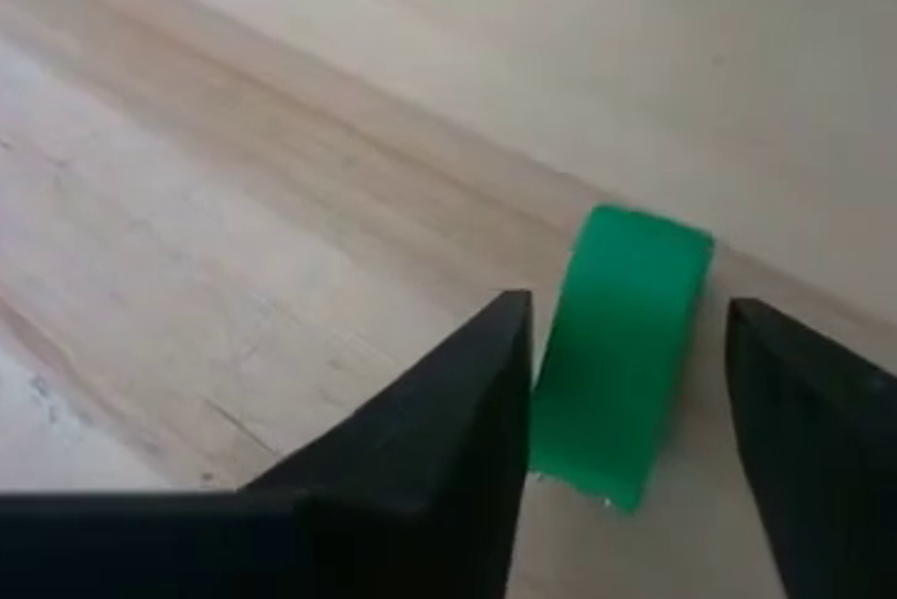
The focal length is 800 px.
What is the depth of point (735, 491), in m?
0.12
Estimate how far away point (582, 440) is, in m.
0.11
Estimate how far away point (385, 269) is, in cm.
13.4
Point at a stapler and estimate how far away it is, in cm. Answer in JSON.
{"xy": [622, 353], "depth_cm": 10.9}
